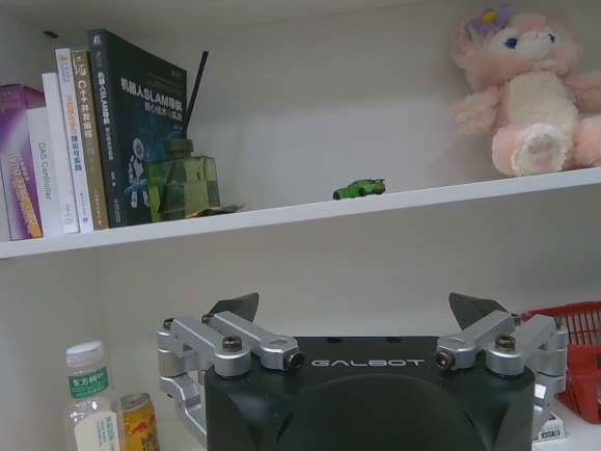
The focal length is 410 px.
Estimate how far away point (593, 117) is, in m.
0.546
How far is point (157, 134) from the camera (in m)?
0.623
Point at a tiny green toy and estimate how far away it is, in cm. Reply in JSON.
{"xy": [359, 188], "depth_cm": 55.7}
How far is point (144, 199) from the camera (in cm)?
57.6
